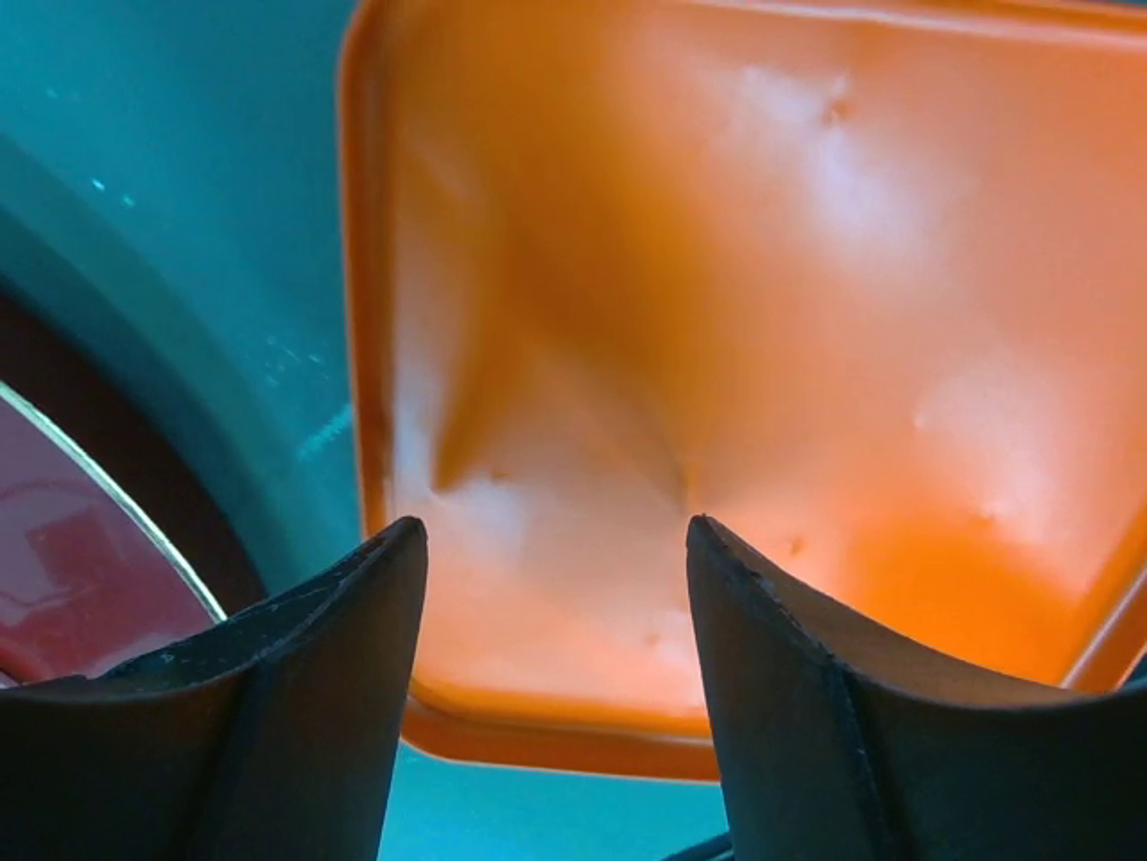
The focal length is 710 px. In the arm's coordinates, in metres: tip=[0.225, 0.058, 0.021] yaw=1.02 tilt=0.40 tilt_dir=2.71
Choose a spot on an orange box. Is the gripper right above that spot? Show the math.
Orange box: at (791, 269)
Spot straight below the gripper: (558, 505)
Gap right in the image ≈ 0.043 m
Gap up in the image ≈ 0.054 m
Image right, in the arm's axes = (cos(yaw), sin(yaw)) = (cos(1.02), sin(1.02)) = (0.523, 0.852)
Image up, in the arm's axes = (-sin(yaw), cos(yaw)) = (-0.852, 0.523)
Move = gap right * image right + gap up * image up = 0.043 * (0.523, 0.852) + 0.054 * (-0.852, 0.523) = (-0.024, 0.065) m
Goal = tip + move = (0.225, 0.058) + (-0.024, 0.065) = (0.201, 0.123) m
Length of the move = sqrt((-0.024)^2 + 0.065^2) = 0.069 m
Lined up (within 0.02 m)? 0.069 >= 0.02, so no
